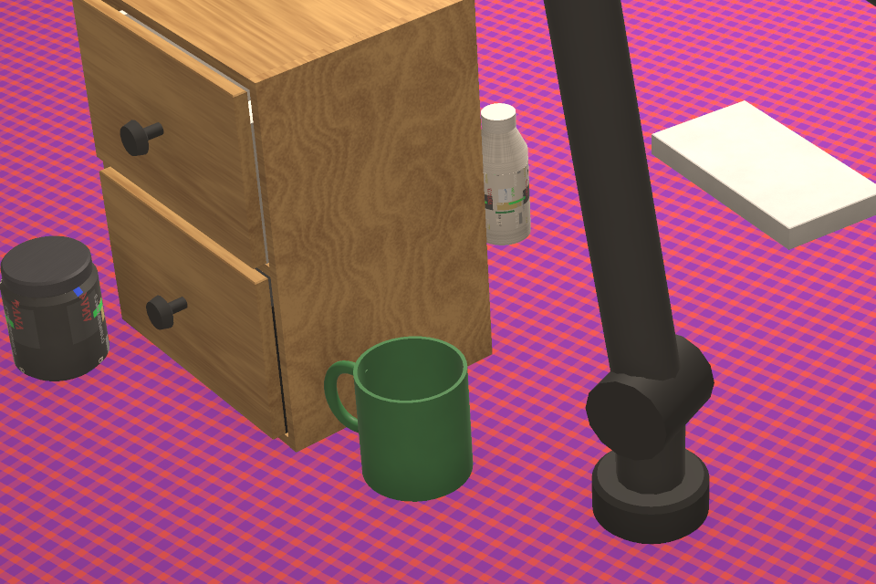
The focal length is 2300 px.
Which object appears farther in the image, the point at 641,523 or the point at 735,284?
the point at 735,284

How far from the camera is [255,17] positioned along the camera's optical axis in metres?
1.698

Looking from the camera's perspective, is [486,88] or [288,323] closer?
[288,323]

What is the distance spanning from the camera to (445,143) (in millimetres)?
1754

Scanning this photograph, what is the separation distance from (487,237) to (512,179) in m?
0.065

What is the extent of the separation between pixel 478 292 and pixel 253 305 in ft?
0.688

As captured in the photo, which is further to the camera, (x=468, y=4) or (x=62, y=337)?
(x=62, y=337)

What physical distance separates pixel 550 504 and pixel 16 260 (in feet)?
1.589

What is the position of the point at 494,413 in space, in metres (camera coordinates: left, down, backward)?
(-0.044, 0.096, -1.821)

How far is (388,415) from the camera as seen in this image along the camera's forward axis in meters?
1.694

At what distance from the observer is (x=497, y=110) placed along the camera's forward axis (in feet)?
6.499

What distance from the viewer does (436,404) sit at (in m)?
1.690

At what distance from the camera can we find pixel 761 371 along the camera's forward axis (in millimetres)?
1849

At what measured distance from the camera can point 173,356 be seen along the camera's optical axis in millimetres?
1884

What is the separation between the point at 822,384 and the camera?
1830 mm

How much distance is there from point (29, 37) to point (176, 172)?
0.727 meters

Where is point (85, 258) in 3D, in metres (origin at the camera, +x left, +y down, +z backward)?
(0.285, -0.027, -1.861)
